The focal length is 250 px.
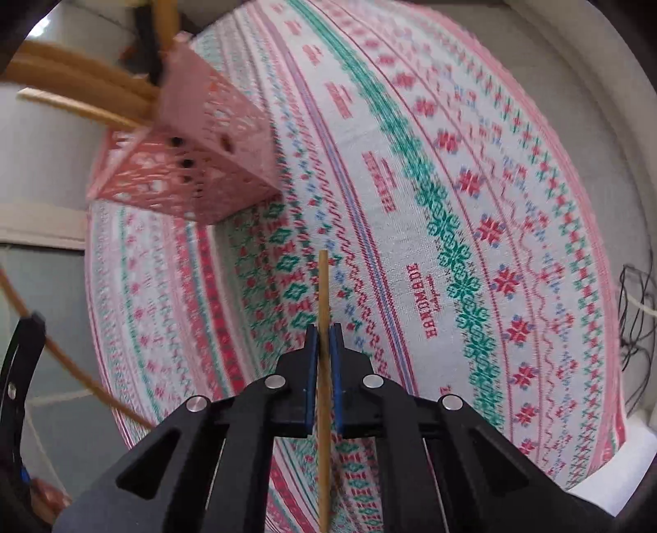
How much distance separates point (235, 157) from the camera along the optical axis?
4.32 inches

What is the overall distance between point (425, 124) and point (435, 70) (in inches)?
2.09

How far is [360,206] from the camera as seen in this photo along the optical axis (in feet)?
0.44

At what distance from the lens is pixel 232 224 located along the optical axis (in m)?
0.17

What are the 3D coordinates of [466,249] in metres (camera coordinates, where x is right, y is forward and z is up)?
(0.073, 0.115, 0.011)

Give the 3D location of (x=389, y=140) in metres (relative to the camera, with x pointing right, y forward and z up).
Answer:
(0.038, 0.130, 0.076)

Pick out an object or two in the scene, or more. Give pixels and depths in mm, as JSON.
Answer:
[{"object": "holder", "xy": [205, 164], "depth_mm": 102}]

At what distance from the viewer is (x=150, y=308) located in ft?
0.65

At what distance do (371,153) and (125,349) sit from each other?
1.051 ft

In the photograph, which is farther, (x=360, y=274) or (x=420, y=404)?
(x=360, y=274)

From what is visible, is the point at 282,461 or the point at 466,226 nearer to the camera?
the point at 466,226

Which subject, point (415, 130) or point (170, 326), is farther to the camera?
point (170, 326)

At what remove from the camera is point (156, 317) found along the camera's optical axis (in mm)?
195

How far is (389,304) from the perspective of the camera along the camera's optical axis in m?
0.13

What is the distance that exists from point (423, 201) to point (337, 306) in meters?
0.07

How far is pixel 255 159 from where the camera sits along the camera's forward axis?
127 millimetres

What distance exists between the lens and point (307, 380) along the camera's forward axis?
3.00 inches

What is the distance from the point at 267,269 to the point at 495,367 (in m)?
0.14
